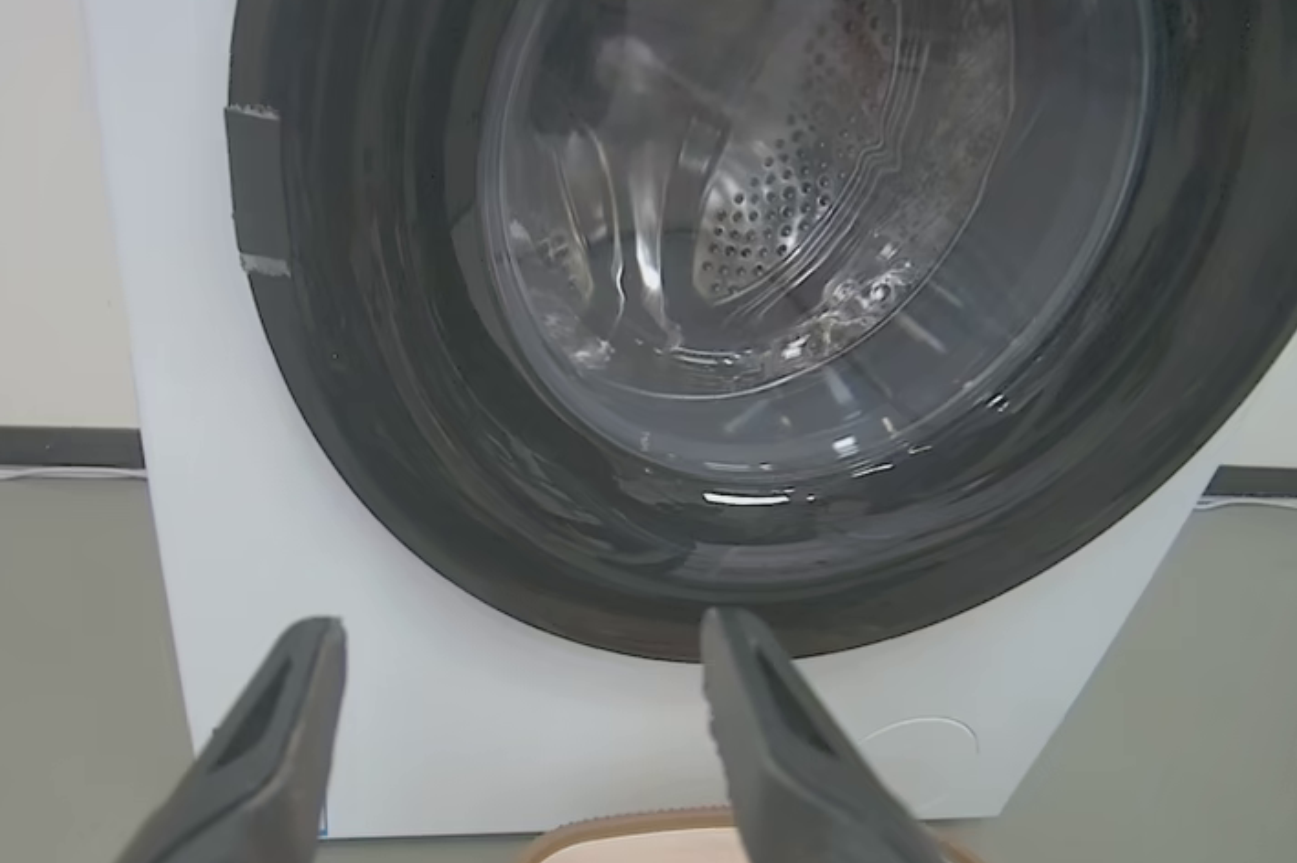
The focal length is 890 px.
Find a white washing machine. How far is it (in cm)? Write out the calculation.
Position in the image: (730, 222)
Edges: (136, 356), (1272, 356)
Span in the image = 1272 - 136 = 1136 px
Physical span ≈ 53.8 cm
Distance from the camera = focal length × physical span / span in the image = 890 × 53.8 / 1136 = 42.1 cm
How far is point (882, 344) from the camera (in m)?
0.470
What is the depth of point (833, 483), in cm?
47.5
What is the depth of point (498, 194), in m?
0.394
